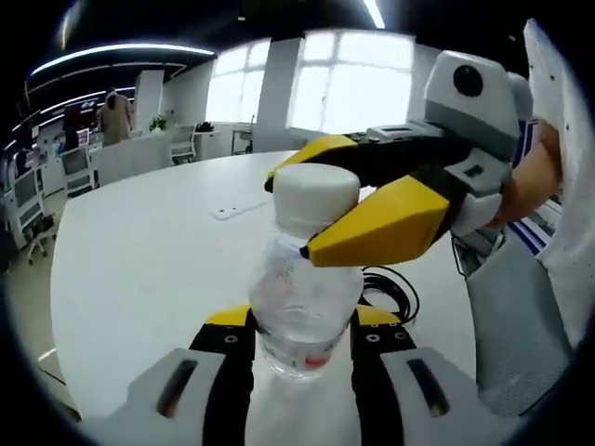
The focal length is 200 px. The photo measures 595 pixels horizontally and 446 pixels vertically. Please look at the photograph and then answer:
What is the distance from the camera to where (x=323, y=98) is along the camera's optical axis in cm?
244.2

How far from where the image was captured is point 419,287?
1.023 feet

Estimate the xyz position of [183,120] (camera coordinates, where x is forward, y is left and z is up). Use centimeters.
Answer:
(401.5, 319.3, 270.6)

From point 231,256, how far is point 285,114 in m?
2.982

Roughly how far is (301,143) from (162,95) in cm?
499.8

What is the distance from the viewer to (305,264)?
3.00 inches

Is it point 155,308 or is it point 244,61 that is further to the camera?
point 244,61

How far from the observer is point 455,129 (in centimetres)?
8.9

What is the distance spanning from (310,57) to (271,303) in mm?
3374

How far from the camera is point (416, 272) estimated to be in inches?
13.82

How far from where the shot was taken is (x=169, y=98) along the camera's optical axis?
13.103 feet

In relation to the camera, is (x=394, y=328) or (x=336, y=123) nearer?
(x=394, y=328)

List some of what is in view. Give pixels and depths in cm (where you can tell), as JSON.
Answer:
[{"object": "black rubbery cable", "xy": [390, 288]}, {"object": "water bottle", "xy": [302, 307]}, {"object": "table", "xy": [139, 270], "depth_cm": 23.3}, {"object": "matt white cap", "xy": [316, 190], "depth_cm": 6.0}]

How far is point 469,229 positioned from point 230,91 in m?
4.371

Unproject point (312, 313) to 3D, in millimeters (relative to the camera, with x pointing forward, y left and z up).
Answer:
(81, -4, -41)

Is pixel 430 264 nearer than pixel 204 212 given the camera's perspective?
Yes

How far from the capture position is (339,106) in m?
2.381

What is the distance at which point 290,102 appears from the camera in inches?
104.08
